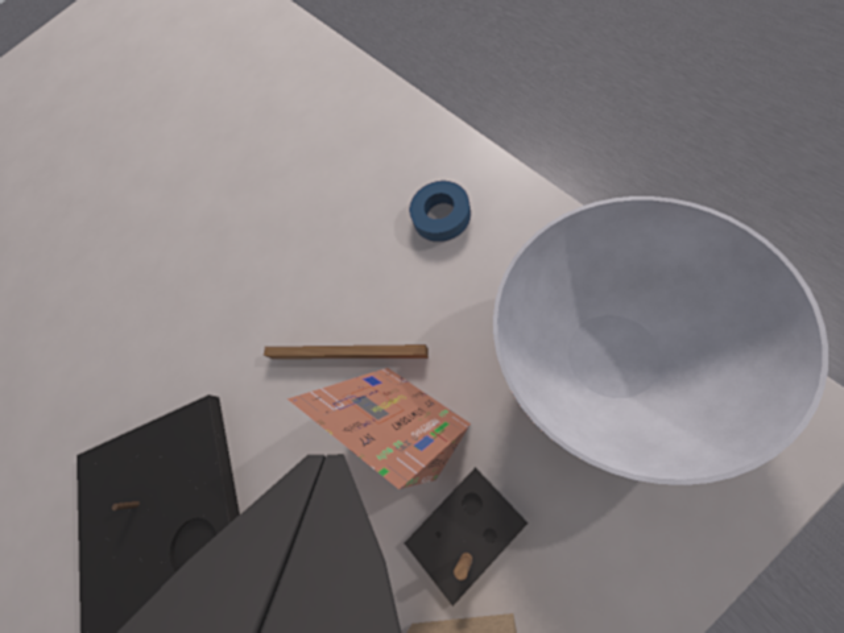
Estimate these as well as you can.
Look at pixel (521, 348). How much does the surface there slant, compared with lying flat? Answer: 53°
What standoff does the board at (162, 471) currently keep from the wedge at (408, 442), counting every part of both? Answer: 0.128 m
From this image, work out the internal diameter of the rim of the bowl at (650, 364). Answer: 0.191 m
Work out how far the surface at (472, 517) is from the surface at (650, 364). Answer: 0.194 m
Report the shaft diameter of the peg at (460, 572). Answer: 0.009 m
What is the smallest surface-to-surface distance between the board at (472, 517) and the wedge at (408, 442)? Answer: 0.016 m
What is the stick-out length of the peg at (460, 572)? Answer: 0.039 m
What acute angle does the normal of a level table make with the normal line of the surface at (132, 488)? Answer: 0°
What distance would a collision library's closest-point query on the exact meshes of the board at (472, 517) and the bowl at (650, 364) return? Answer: 0.075 m
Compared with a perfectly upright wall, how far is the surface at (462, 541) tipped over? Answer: 90°
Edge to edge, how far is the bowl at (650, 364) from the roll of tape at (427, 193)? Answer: 0.103 m
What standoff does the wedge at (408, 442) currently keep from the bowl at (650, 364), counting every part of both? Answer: 0.062 m
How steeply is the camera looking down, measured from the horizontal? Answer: 67°
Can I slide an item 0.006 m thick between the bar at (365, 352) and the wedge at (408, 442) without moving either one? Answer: yes
